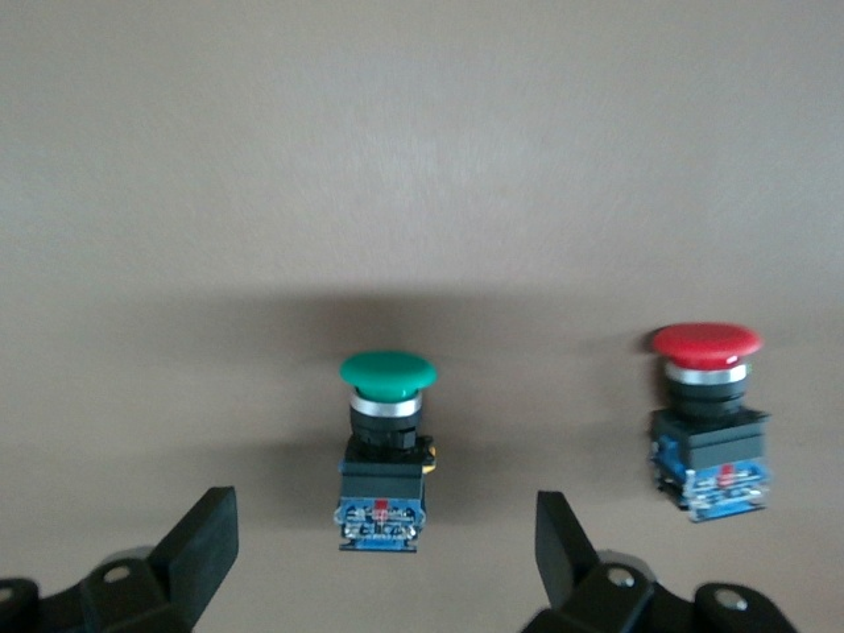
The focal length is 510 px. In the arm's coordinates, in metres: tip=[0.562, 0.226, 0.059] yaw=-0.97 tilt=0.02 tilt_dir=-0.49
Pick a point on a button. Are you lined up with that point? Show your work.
Button: at (385, 450)
Spot straight below the gripper: (395, 456)
Error right in the picture ~ -0.004 m
Error up in the picture ~ 0.001 m
Picture right, in the arm's axes = (cos(yaw), sin(yaw)) = (cos(-0.97), sin(-0.97)) = (0.565, -0.825)
Picture up, in the arm's axes = (-sin(yaw), cos(yaw)) = (0.825, 0.565)
Move = error right * picture right + error up * picture up = -0.004 * (0.565, -0.825) + 0.001 * (0.825, 0.565) = (-0.001, 0.004) m
Target = tip + move = (0.562, 0.226) + (-0.001, 0.004) = (0.561, 0.230) m
Length of the move = sqrt((-0.001)**2 + 0.004**2) = 0.004 m
Lined up (within 0.02 m)? 0.004 < 0.02, so yes
